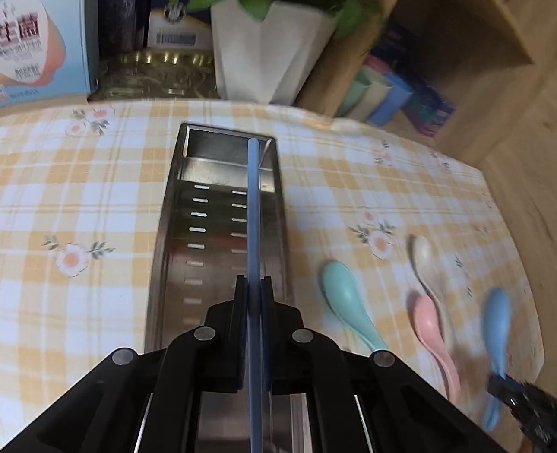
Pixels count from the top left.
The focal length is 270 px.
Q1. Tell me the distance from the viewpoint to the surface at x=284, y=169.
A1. Approximately 0.299 metres

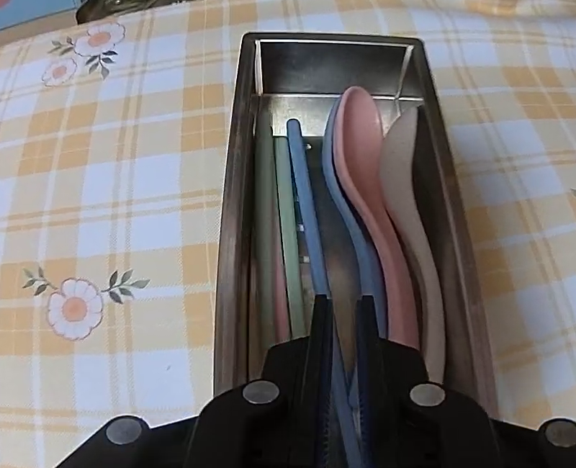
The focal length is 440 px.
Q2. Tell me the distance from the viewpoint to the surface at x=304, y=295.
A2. Approximately 0.192 metres

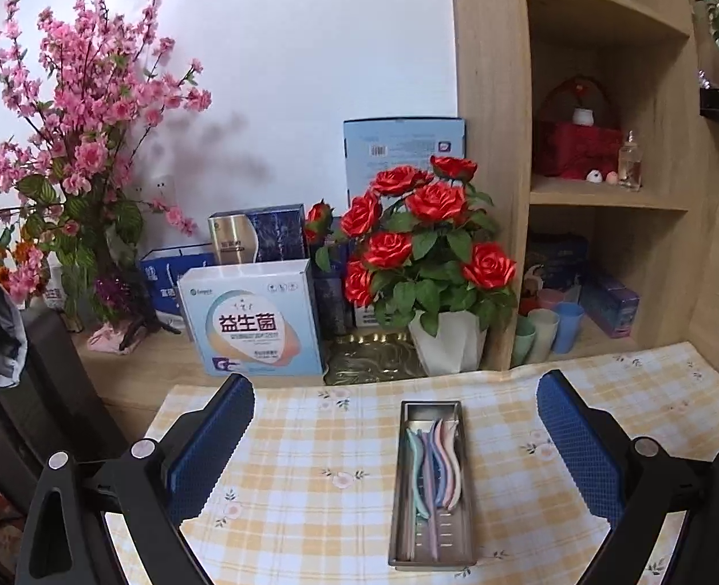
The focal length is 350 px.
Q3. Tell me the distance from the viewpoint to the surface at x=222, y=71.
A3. Approximately 0.719 metres

